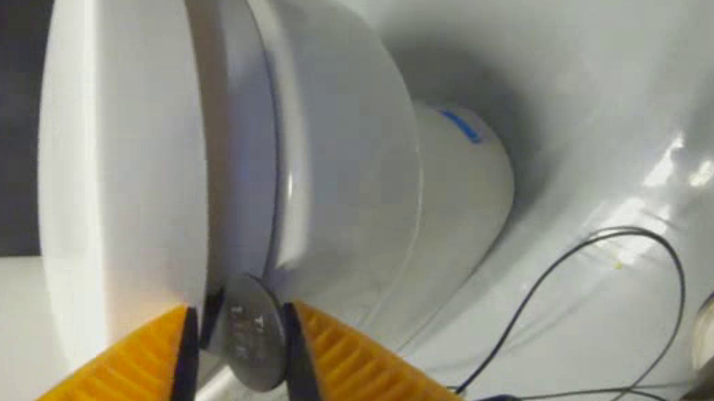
> Camera-to-spot at pixel 269,193 range? (Unit: millimetres) Use a full sentence.
The spot at pixel 269,193 has a depth from the camera of 151 mm.
> Can you see whether the spot at pixel 599,275 or the white toilet lid at 118,127 is farther from the camera? Use a full sentence.
Of the spot at pixel 599,275 and the white toilet lid at 118,127, the camera is farther from the spot at pixel 599,275.
> Give me the range from the camera to the spot at pixel 528,267. (Unit: millimetres) Use a full sentence.
The estimated depth of the spot at pixel 528,267 from the camera is 463 mm.
> How much distance separates the camera from the spot at pixel 521,277? (Unit: millimetres) Use a full sentence.
In camera coordinates, the spot at pixel 521,277 has a depth of 466 mm.
